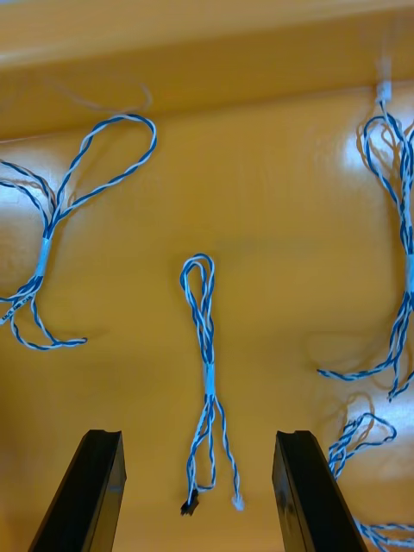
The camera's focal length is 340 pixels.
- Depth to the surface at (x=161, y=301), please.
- The surface at (x=161, y=301) sits about 17.1 centimeters away.
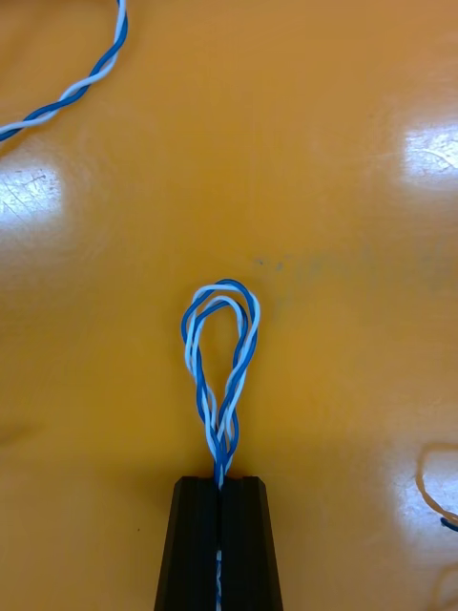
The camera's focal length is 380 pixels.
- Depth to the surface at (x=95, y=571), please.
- The surface at (x=95, y=571) sits about 10.6 centimeters away.
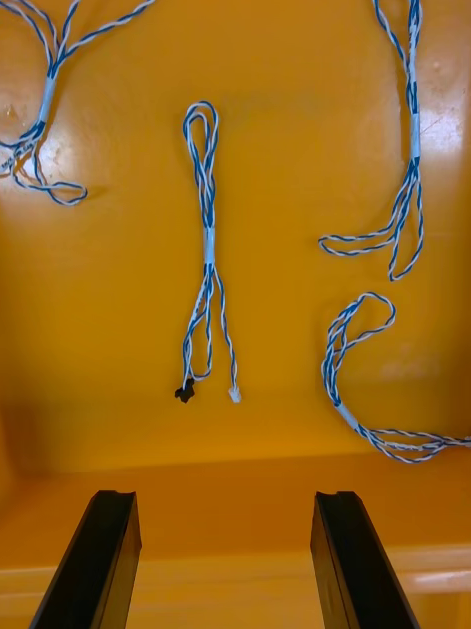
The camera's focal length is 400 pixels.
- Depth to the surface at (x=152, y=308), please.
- The surface at (x=152, y=308) sits about 21.6 centimeters away.
